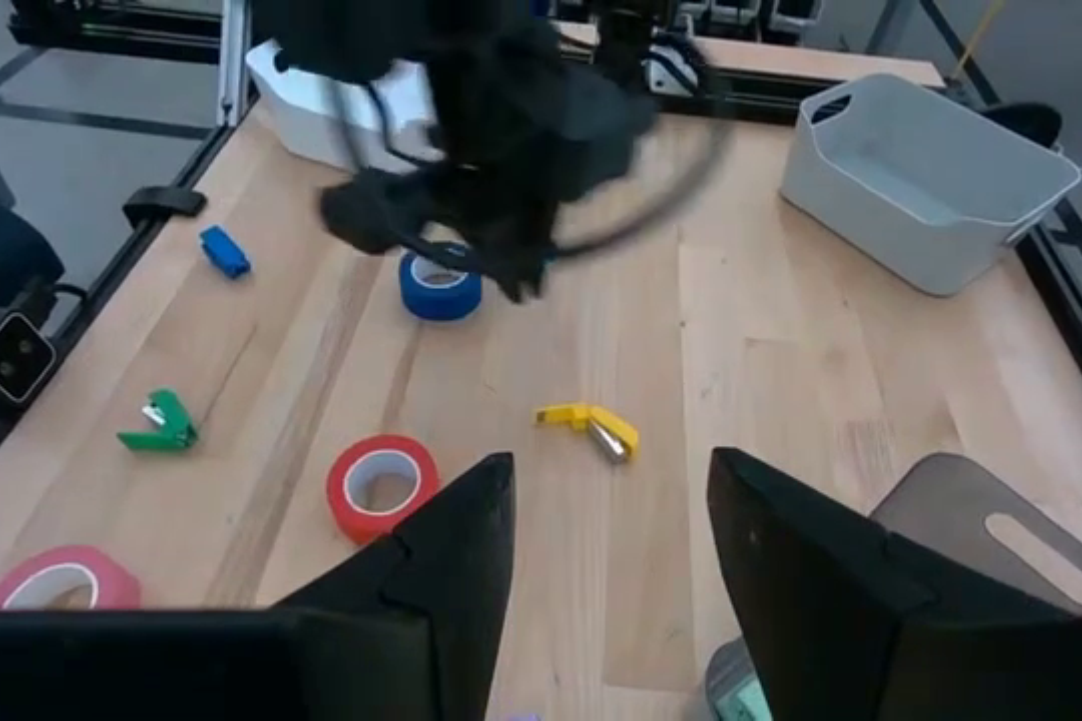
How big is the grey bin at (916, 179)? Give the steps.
Real span ≈ 19.0 cm
Edge pixels: (797, 126), (1021, 238)
Span in pixels = sqrt((1021 - 797)^2 + (238 - 126)^2) = 250 px
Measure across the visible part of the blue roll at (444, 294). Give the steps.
Real span ≈ 5.8 cm
Edge pixels: (399, 279), (476, 306)
Span in pixels = sqrt((476 - 399)^2 + (306 - 279)^2) = 82 px
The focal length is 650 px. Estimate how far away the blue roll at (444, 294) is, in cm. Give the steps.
Depth = focal length * real span / span in pixels = 650 * 5.8 / 82 = 46.0 cm
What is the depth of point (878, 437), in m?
0.43
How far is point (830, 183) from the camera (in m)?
0.54
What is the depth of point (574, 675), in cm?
32.7
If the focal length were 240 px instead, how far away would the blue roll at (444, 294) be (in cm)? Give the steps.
Depth = focal length * real span / span in pixels = 240 * 5.8 / 82 = 17.0 cm
